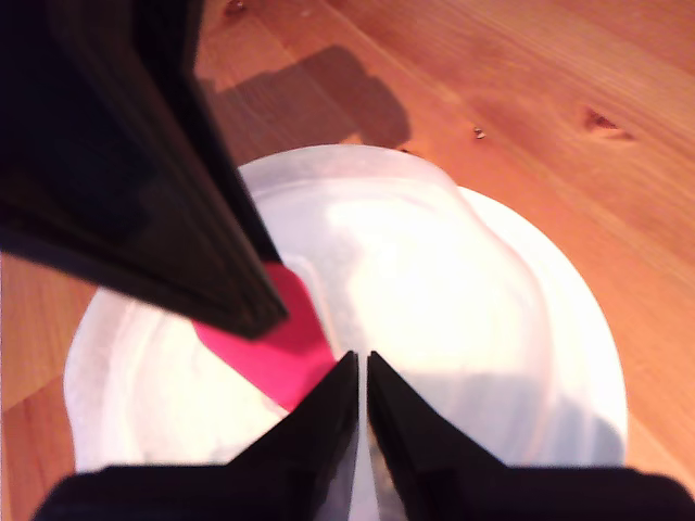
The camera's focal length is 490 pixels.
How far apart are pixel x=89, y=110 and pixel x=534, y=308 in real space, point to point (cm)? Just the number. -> 16.2
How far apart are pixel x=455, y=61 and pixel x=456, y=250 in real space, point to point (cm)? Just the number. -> 14.3
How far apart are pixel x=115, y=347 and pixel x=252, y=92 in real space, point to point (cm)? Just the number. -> 19.3
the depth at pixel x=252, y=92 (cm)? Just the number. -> 33.6
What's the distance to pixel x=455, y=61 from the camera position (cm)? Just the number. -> 29.8
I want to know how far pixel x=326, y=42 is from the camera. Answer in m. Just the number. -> 0.344
